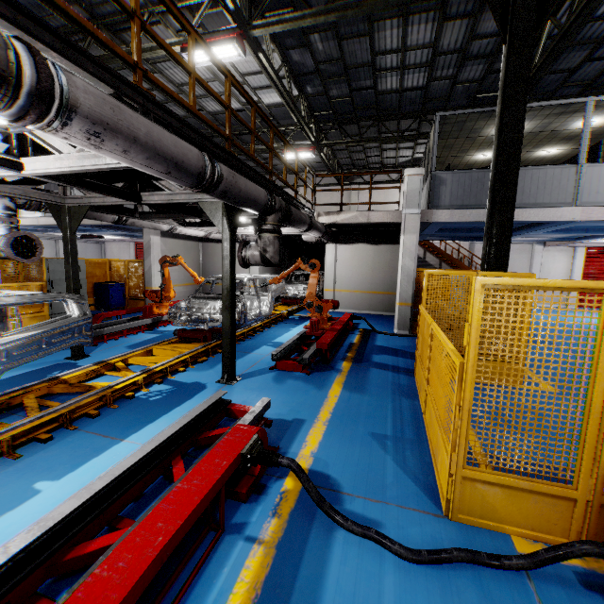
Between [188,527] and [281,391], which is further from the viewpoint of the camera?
[281,391]

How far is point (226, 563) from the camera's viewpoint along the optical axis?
233 centimetres

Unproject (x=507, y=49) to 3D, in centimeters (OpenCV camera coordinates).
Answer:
(413, -508, 608)

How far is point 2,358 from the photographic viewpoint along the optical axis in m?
3.23

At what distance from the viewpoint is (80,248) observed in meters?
27.0

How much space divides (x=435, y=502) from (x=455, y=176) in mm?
9696

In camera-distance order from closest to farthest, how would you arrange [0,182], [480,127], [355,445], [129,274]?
[355,445], [0,182], [480,127], [129,274]

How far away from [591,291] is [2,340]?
552 centimetres

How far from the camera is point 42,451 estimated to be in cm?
361

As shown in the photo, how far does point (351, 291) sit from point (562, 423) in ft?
34.1

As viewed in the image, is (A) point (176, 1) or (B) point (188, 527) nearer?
(B) point (188, 527)

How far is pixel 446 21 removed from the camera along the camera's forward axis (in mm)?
8406

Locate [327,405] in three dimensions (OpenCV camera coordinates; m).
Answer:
(0.41, 1.71, 5.00)

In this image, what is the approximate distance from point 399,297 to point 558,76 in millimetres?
9847

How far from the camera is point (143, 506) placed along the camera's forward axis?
2854 mm

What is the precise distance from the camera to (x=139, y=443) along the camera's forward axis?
383 centimetres

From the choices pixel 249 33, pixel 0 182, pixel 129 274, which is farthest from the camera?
pixel 129 274

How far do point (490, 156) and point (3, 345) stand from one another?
16.4 meters

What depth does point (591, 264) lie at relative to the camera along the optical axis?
1856 centimetres

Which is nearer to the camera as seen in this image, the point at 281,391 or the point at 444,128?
the point at 281,391

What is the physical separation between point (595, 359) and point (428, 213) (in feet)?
28.1

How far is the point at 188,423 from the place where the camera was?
3.81 metres

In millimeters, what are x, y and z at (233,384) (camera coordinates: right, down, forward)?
(-1291, 1558, 5699)
